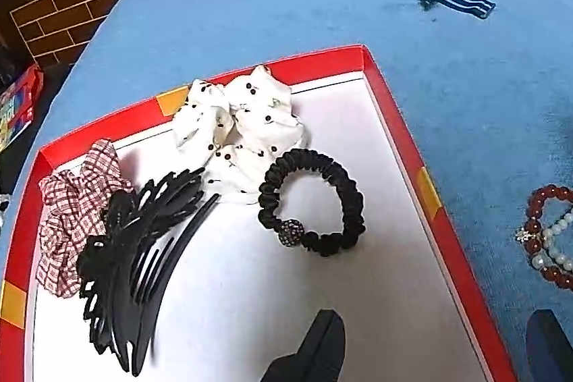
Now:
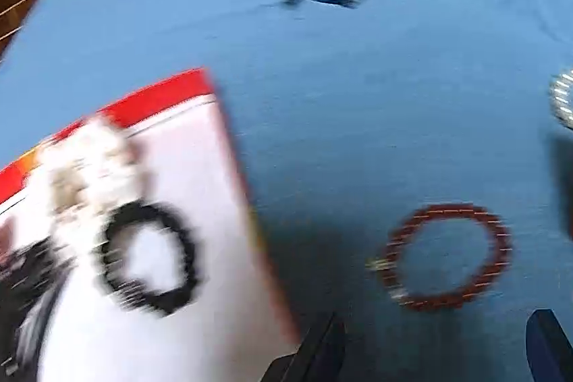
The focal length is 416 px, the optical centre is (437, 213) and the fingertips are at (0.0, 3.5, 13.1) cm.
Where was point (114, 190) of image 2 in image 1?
[280, 136]
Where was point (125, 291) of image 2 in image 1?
[279, 230]
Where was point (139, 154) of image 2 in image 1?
[297, 111]
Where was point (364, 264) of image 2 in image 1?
[511, 235]
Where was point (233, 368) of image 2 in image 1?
[391, 312]
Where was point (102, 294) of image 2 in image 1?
[251, 230]
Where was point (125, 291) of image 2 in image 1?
[280, 230]
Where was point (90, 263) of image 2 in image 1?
[241, 200]
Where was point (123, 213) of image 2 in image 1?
[293, 157]
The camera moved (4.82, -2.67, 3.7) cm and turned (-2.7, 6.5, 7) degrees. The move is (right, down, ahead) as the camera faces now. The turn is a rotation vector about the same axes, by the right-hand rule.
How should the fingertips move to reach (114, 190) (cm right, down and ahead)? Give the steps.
Match in image 1: (280, 136)
Lens distortion: too large to triangulate
Estimated depth: about 16.1 cm
Right of the camera: about -16.1 cm
Down from the camera: about -1.1 cm
Offset = (right, down, depth) - fingertips = (-16.1, -1.1, 16.1) - (0.0, 3.5, 13.1) = (-16.1, -4.6, 3.0) cm
If I closed now, would that point be between the fingertips? no
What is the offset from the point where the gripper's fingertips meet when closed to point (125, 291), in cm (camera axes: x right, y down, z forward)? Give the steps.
Match in image 1: (279, 230)
Lens distortion: too large to triangulate
Estimated depth: about 15.1 cm
Right of the camera: about -14.5 cm
Down from the camera: about 3.6 cm
Offset = (right, down, depth) - fingertips = (-14.5, 3.6, 15.1) - (0.0, 3.5, 13.1) = (-14.5, 0.1, 2.0) cm
If I closed now, would that point be between the fingertips? no
